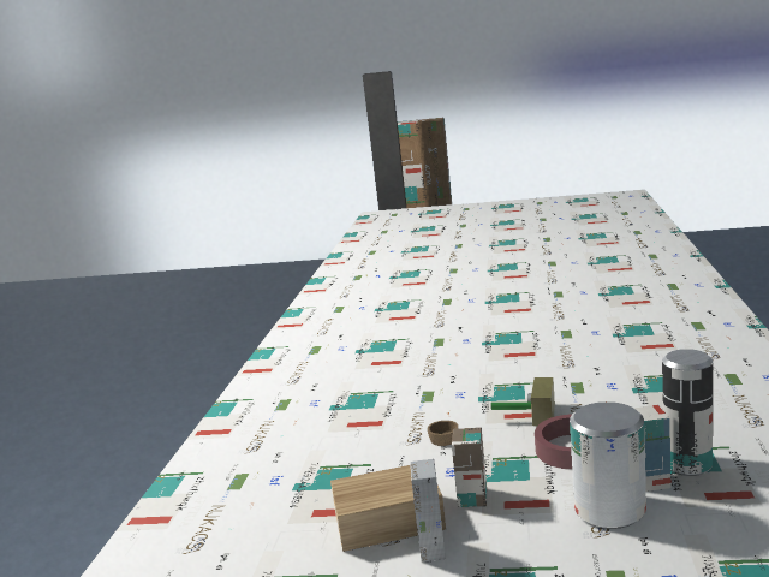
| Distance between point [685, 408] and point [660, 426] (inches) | 1.5 |
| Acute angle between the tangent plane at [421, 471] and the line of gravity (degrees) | 90 |
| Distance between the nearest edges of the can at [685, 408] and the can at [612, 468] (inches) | 2.6 |
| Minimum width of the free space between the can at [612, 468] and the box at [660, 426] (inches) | 0.6 |
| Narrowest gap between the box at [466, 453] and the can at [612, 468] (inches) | 3.7 |
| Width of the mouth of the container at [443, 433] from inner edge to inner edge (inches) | 1.4 |
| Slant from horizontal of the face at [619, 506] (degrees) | 90 |
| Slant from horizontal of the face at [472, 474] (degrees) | 90 |
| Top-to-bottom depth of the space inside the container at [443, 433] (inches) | 0.5 |
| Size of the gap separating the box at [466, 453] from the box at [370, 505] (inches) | 0.8 |
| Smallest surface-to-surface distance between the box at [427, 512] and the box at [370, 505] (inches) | 0.3 |
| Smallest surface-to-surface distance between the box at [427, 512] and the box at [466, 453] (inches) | 2.2 |
